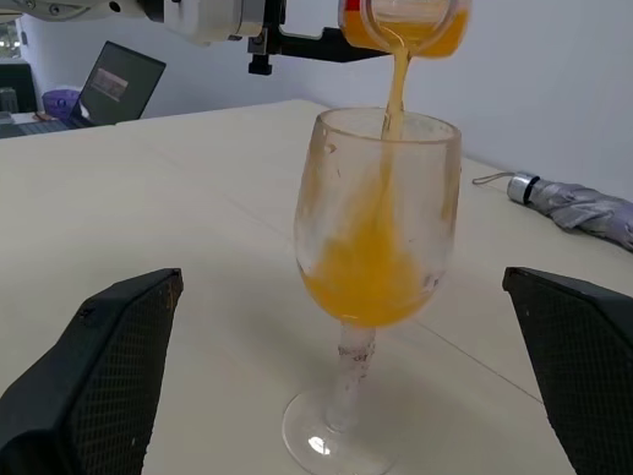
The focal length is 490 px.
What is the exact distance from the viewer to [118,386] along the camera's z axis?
0.224 ft

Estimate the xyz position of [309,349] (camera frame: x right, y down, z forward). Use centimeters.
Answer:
(-0.6, 7.6, 32.7)

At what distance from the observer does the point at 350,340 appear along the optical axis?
240 millimetres

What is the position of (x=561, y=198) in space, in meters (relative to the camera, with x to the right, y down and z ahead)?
(0.271, -0.043, 0.544)

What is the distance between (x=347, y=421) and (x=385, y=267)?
118mm

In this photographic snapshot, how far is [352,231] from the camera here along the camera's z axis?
0.196m

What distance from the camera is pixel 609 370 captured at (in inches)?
2.84

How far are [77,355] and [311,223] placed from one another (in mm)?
149

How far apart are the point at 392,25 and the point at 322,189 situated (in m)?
0.068

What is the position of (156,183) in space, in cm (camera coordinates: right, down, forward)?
(-18.6, -6.3, 54.9)

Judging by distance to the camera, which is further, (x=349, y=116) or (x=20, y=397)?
(x=349, y=116)

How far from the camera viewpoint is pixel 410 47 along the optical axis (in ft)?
0.622

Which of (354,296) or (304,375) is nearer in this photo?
(354,296)

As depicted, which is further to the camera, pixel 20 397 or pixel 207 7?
pixel 207 7

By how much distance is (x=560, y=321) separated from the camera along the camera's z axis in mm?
85

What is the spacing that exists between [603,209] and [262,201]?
359 millimetres

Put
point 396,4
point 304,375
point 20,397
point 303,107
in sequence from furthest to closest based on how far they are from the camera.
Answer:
1. point 303,107
2. point 304,375
3. point 396,4
4. point 20,397

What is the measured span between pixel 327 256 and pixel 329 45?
10.4cm

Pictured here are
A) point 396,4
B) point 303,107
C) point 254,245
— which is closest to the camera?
point 396,4

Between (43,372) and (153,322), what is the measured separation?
2.3cm

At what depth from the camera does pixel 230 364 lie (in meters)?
0.307

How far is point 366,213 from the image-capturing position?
0.192 meters

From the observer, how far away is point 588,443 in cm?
7.7
